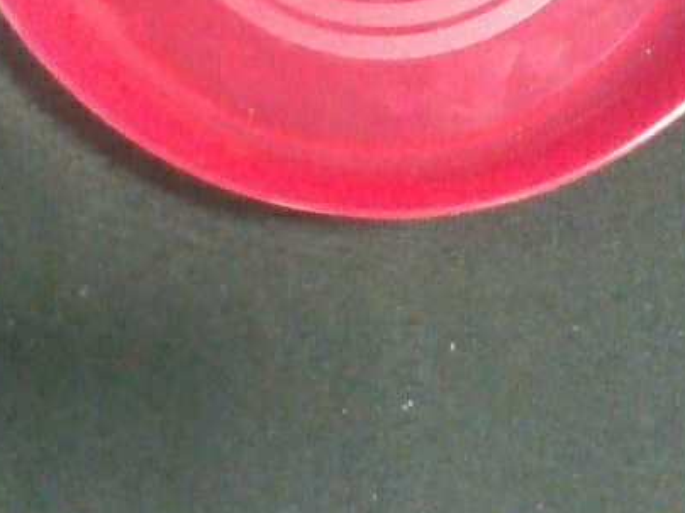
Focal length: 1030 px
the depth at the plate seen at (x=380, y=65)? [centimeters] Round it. The plate seen at (x=380, y=65) lies at roughly 23cm from the camera.
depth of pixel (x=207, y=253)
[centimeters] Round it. In this image, the depth of pixel (x=207, y=253) is roughly 23cm.
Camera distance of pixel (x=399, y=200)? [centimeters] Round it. The distance from the camera to pixel (x=399, y=200) is 21cm.
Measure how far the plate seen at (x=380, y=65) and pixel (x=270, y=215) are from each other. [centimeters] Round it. The distance separating the plate seen at (x=380, y=65) and pixel (x=270, y=215) is roughly 4cm.
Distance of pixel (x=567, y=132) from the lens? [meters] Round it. From the viewpoint of this photo, pixel (x=567, y=132) is 0.22m away.
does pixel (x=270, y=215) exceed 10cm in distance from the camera Yep
